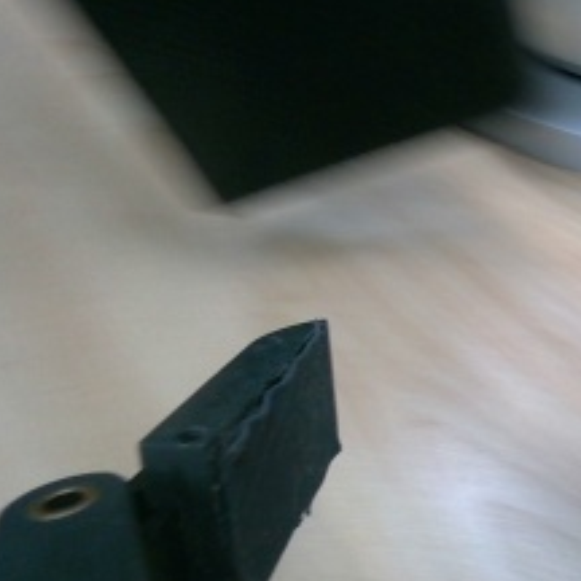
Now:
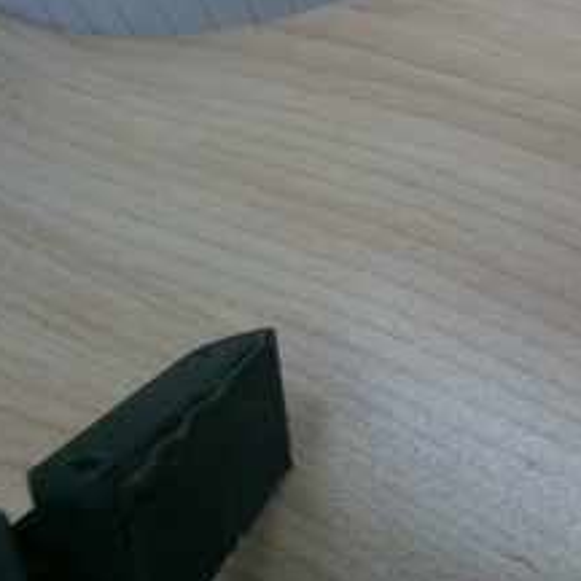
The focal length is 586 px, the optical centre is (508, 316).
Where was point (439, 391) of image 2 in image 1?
out of view
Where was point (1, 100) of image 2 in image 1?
[469, 191]
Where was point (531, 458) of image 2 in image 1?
out of view
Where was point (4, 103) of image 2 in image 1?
[471, 194]
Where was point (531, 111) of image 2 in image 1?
out of view
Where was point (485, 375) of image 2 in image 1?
out of view
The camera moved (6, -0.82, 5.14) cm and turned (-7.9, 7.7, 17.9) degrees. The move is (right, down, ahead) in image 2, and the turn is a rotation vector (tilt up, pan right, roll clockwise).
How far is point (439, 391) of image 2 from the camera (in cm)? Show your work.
Same point in image 1: out of view, so can't triangulate
Depth ≈ 9.9 cm
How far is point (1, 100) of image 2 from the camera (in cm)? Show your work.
Same point in image 1: (469, 191)
Lens distortion: small
Corrected for the turn = (469, 191) rotated by (7.9, -7.7, -17.9) degrees = (335, 133)
Shift in x = 335 - 1 = 334 px
Pixels from centre = 335 - 508 = -173 px
Depth = (focal length * move right - pixels from centre * move ahead) / shift = (586 * 6 - (-173) * 5.14) / 334 = (3516 - (-889.22)) / 334 = 4405.22 / 334 = 13.2 cm
